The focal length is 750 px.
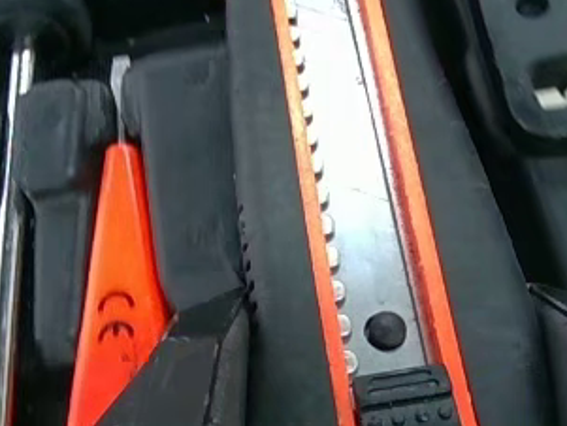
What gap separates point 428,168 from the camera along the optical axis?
10.5 centimetres

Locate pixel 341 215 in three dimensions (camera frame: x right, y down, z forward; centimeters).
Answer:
(0.8, 0.1, 10.7)

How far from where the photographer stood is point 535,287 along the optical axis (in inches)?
3.86

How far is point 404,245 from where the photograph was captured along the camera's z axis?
0.103 meters

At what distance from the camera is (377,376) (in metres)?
0.097

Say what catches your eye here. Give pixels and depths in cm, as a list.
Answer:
- utility knife [366, 291]: 10.1 cm
- slim orange tester [112, 291]: 11.3 cm

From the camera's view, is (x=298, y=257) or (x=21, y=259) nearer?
(x=298, y=257)

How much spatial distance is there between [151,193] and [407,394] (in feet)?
0.165

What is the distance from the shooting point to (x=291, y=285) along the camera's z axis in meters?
0.100

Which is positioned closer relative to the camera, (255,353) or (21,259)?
(255,353)

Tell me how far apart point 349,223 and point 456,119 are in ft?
0.074

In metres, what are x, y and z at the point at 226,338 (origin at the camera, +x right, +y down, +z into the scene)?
(-0.007, 0.016, 0.093)

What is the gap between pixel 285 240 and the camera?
0.102m

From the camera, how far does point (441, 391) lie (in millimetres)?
94

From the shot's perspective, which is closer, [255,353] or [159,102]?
[255,353]

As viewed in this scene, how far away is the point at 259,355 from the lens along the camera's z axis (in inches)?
3.90

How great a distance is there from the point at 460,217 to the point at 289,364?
0.031 meters

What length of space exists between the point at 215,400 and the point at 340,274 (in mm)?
30
